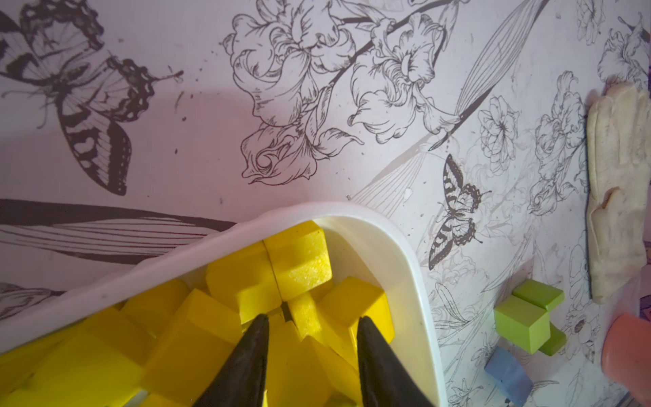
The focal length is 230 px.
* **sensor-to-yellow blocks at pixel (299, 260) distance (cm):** 11.4
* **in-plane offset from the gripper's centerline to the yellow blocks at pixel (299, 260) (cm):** left by 0.8 / up by 1.1
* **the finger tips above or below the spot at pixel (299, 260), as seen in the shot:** below
